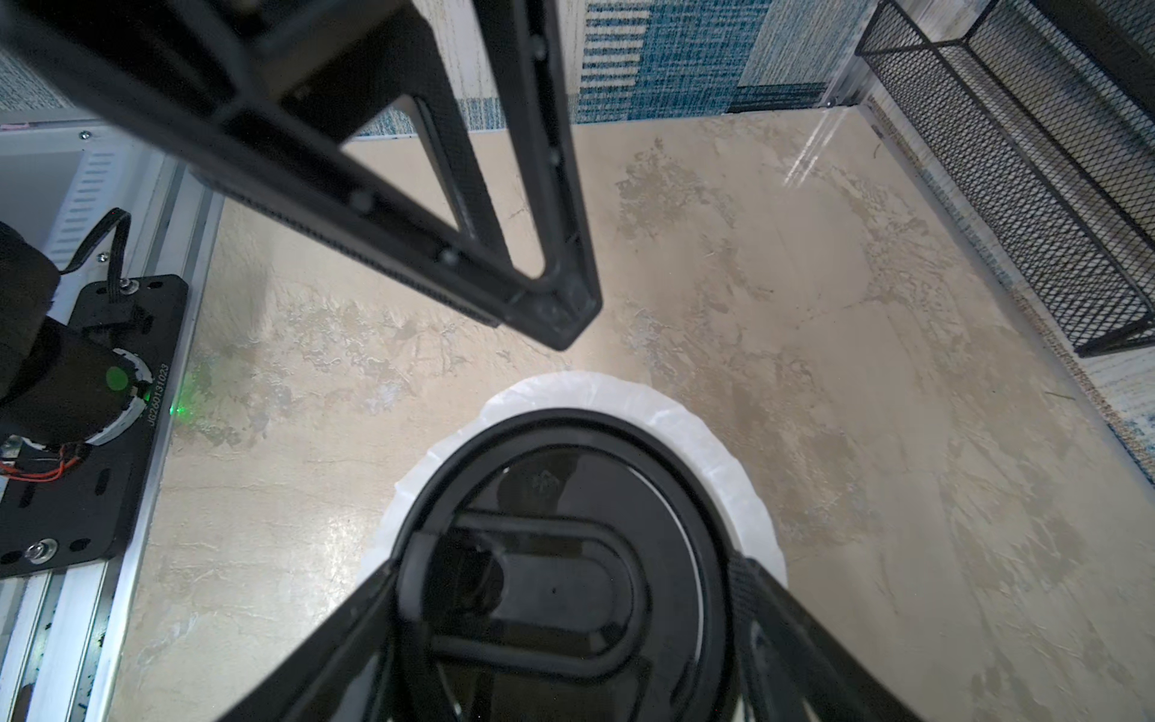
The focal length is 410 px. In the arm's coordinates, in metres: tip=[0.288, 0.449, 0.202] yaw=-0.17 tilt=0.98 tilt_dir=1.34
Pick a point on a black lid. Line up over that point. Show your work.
Black lid: pixel (563, 487)
Going straight down, the gripper lands at: (573, 588)
Gap right in the picture ~ -0.003 m
Gap up in the picture ~ 0.022 m
Picture right, in the arm's axes = (cos(yaw), sin(yaw)) = (cos(-0.17), sin(-0.17)) = (0.986, -0.169)
Picture up, in the arm's axes = (-sin(yaw), cos(yaw)) = (0.169, 0.986)
Move = gap right * picture right + gap up * picture up = -0.003 * (0.986, -0.169) + 0.022 * (0.169, 0.986) = (0.001, 0.022) m
Goal = tip + move = (0.288, 0.449) + (0.001, 0.022) = (0.289, 0.471) m
Distance to move = sqrt(0.001**2 + 0.022**2) = 0.022 m
Lined up before the move (within 0.02 m)? 0.022 >= 0.02, so no
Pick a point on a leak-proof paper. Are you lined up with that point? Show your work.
Leak-proof paper: pixel (580, 390)
Going straight down, the gripper lands at: (573, 588)
Gap right in the picture ~ 0.003 m
Gap up in the picture ~ 0.053 m
Picture right, in the arm's axes = (cos(yaw), sin(yaw)) = (cos(-0.17), sin(-0.17)) = (0.986, -0.169)
Picture up, in the arm's axes = (-sin(yaw), cos(yaw)) = (0.169, 0.986)
Move = gap right * picture right + gap up * picture up = 0.003 * (0.986, -0.169) + 0.053 * (0.169, 0.986) = (0.012, 0.052) m
Goal = tip + move = (0.288, 0.449) + (0.012, 0.052) = (0.300, 0.501) m
Distance to move = sqrt(0.012**2 + 0.052**2) = 0.053 m
Lined up (within 0.02 m)? 0.053 >= 0.02, so no
